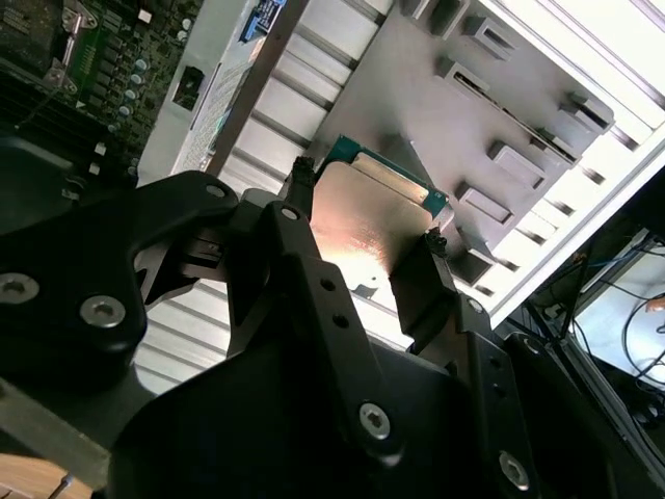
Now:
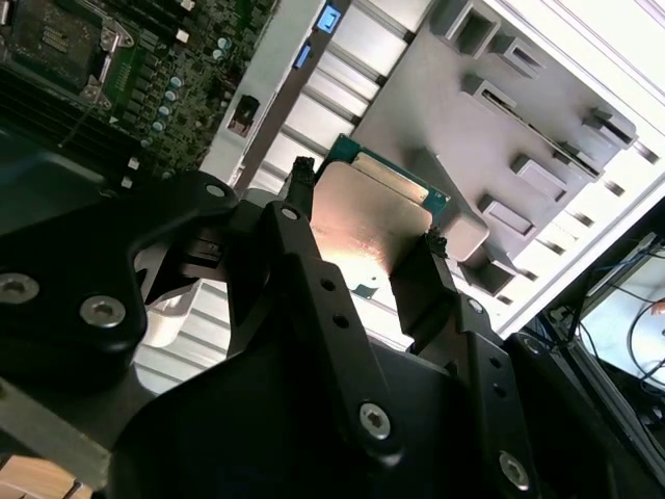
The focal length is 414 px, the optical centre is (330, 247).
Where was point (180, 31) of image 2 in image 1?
[142, 11]
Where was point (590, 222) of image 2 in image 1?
[570, 211]
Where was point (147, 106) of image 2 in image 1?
[113, 90]
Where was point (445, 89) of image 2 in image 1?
[417, 73]
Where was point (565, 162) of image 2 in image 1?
[542, 148]
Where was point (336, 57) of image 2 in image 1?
[305, 40]
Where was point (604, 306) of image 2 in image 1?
[598, 303]
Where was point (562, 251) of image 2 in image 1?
[543, 240]
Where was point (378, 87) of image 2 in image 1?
[350, 71]
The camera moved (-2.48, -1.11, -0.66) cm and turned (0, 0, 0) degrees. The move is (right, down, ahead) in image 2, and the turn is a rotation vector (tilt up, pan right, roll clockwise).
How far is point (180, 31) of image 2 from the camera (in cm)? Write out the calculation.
In image 1: (142, 11)
Lens distortion: small
With the camera's turn undone = (142, 11) rotated by (0, 0, 0) degrees = (142, 11)
Disparity in x = 142 − 180 = -38 px
Pixels from centre = 142 − 330 = -188 px
Depth = (focal length × move right − pixels from centre × move ahead) ÷ disparity = (414 × (-2.48) − (-188) × (-0.66)) ÷ (-38) = (-1026.72 − 124.08) ÷ (-38) = -1150.8 ÷ (-38) = 30.3 cm
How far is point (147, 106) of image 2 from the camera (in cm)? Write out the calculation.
In image 1: (113, 90)
Lens distortion: small
With the camera's turn undone = (113, 90) rotated by (0, 0, 0) degrees = (113, 90)
Disparity in x = 113 − 147 = -34 px
Pixels from centre = 113 − 330 = -217 px
Depth = (focal length × move right − pixels from centre × move ahead) ÷ disparity = (414 × (-2.48) − (-217) × (-0.66)) ÷ (-34) = (-1026.72 − 143.22) ÷ (-34) = -1169.94 ÷ (-34) = 34.4 cm
